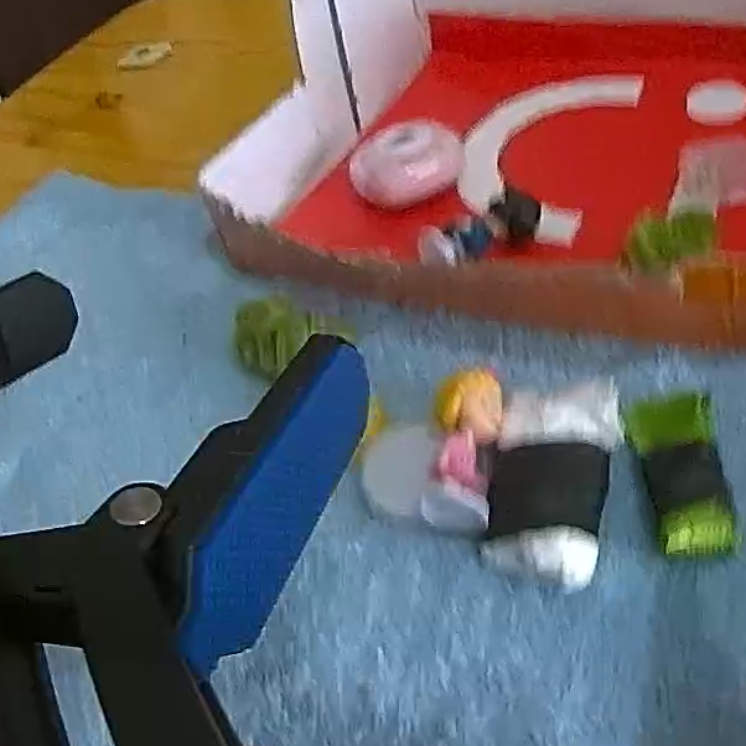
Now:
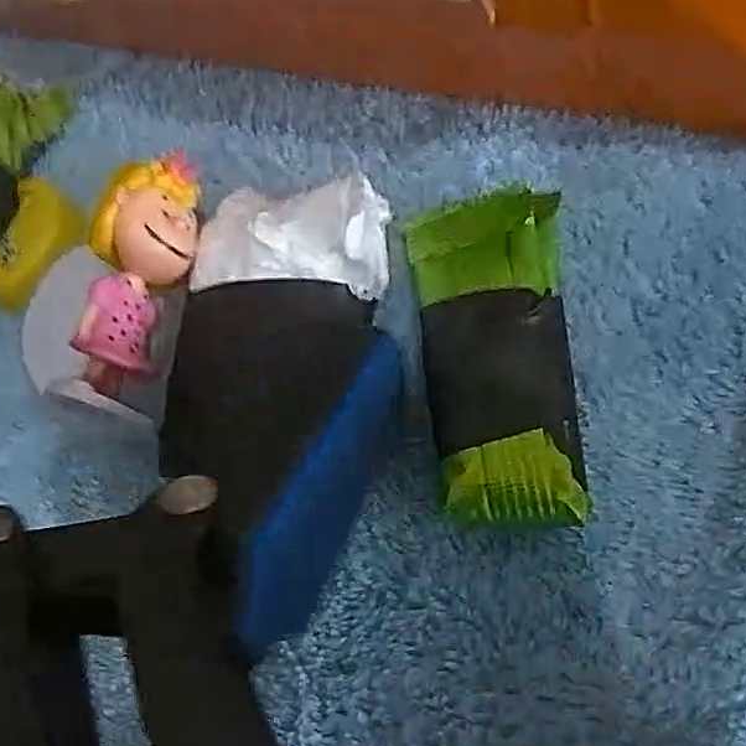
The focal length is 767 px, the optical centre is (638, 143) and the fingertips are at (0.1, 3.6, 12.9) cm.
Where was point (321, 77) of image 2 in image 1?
[546, 326]
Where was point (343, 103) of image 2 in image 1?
[564, 342]
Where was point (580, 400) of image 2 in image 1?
[731, 497]
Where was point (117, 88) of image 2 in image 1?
[392, 326]
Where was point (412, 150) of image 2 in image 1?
[615, 369]
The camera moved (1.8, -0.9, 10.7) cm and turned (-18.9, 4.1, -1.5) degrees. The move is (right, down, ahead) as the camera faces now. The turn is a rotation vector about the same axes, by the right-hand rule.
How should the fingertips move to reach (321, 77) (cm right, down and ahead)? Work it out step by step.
Same point in image 1: (546, 326)
Lens distortion: too large to triangulate
Estimated depth ≈ 15.0 cm
Right of the camera ≈ -6.6 cm
Down from the camera ≈ -1.4 cm
From the fingertips = (right, down, depth) - fingertips = (-6.6, -1.4, 15.0) - (0.1, 3.6, 12.9) = (-6.7, -5.0, 2.1) cm
Between the fingers? no
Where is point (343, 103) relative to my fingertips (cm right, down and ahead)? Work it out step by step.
Same point in image 1: (564, 342)
Lens distortion: too large to triangulate
Estimated depth ≈ 14.8 cm
Right of the camera ≈ -6.0 cm
Down from the camera ≈ -0.8 cm
From the fingertips = (right, down, depth) - fingertips = (-6.0, -0.8, 14.8) - (0.1, 3.6, 12.9) = (-6.1, -4.4, 1.9) cm
Between the fingers? no
